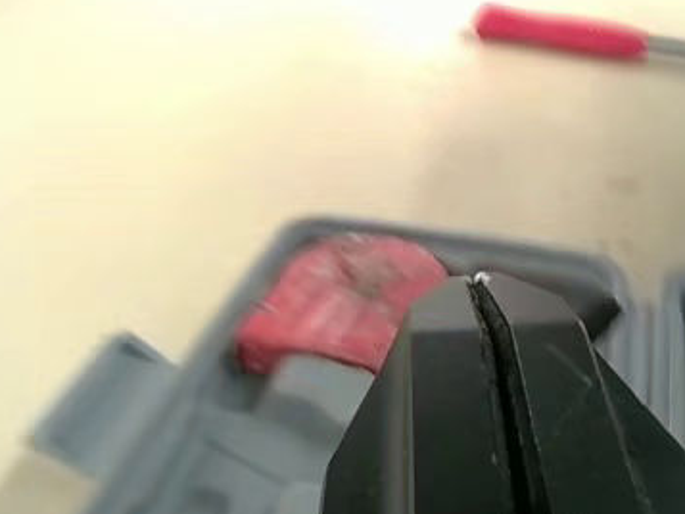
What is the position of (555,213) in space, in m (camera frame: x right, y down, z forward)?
(0.083, -0.017, 0.286)

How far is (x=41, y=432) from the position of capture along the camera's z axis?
0.675 ft

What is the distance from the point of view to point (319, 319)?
0.705 ft

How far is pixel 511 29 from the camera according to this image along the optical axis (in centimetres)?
41.2

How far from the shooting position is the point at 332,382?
202mm

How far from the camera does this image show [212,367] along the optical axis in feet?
0.689

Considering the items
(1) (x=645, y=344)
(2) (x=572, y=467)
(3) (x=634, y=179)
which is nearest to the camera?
(2) (x=572, y=467)

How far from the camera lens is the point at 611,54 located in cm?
38.7

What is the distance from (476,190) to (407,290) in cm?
9.8

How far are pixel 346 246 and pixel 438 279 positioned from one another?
0.110ft

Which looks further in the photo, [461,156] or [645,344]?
[461,156]

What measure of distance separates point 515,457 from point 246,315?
0.555ft

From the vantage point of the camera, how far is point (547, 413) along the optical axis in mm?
64

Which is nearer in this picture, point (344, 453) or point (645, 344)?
point (344, 453)

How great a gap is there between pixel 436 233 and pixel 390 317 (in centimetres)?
4.7

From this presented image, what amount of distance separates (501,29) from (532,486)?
39.3 cm

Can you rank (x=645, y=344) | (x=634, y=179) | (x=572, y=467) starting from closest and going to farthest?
(x=572, y=467) < (x=645, y=344) < (x=634, y=179)

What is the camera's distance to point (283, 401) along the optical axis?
20.1 cm

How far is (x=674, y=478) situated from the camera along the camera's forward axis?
61 mm

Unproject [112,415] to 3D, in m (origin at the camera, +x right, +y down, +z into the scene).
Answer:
(-0.062, 0.043, 0.212)

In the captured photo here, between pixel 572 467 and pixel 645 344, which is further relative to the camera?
pixel 645 344

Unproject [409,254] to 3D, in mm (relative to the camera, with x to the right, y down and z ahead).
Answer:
(21, -1, 238)
